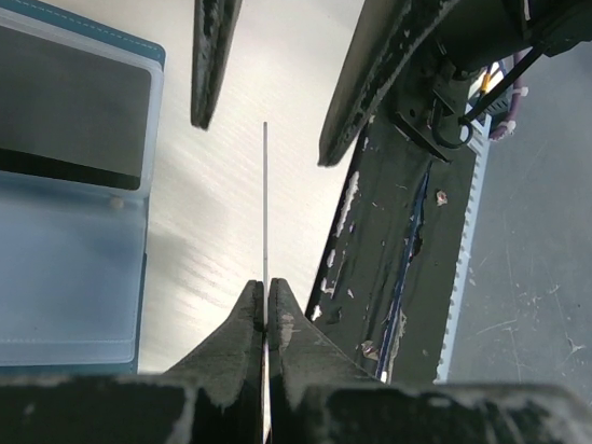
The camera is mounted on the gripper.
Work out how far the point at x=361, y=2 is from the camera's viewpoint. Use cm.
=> Seen from the camera, the point at x=361, y=2 lies at a depth of 32.8 cm.
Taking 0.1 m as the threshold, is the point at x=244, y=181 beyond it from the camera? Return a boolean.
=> True
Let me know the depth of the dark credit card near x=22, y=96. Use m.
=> The dark credit card near x=22, y=96 sits 0.172 m from the camera.
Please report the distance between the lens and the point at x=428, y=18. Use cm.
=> From the viewpoint of this photo, the point at x=428, y=18 is 10.4 cm away.
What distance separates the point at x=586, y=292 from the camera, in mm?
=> In camera coordinates, the point at x=586, y=292 has a depth of 476 mm.
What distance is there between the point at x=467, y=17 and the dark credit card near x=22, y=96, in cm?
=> Between the point at x=467, y=17 and the dark credit card near x=22, y=96, the distance is 28.6 cm.
